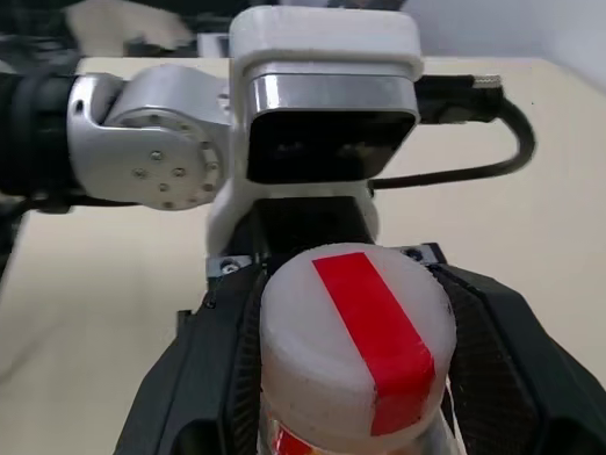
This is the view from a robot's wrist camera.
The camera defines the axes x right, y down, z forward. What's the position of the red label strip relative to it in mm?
[16, 21, 77]

